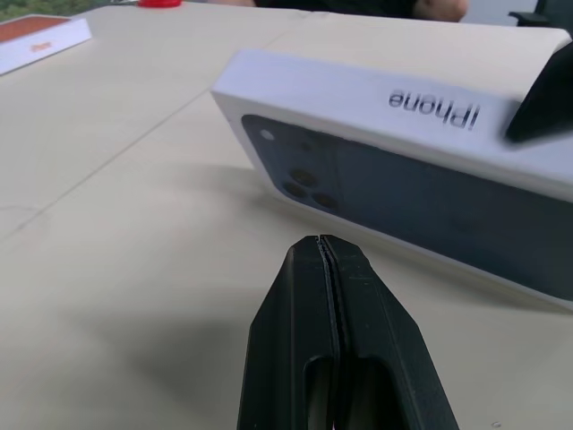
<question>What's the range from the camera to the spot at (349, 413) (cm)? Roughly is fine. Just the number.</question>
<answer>6</answer>
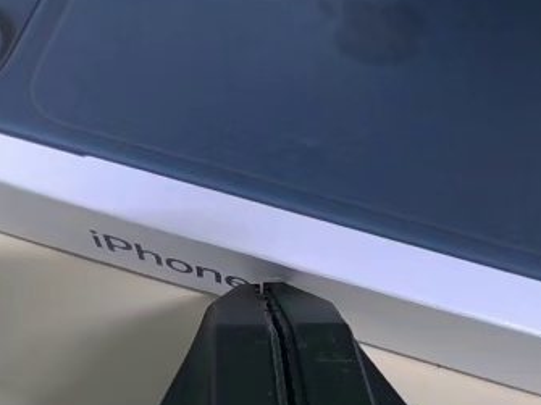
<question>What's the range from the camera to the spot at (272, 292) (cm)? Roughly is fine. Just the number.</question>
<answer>9</answer>
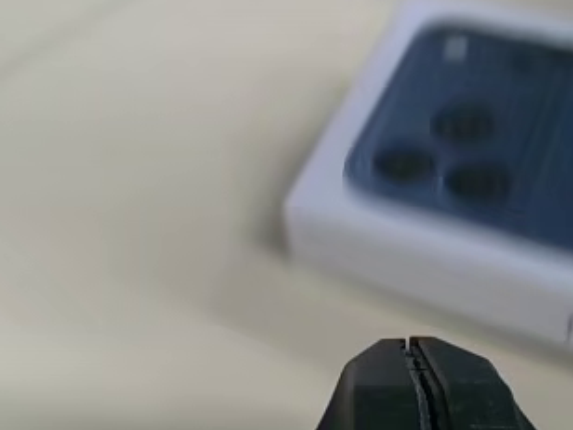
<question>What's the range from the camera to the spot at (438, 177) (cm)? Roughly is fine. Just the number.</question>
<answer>17</answer>
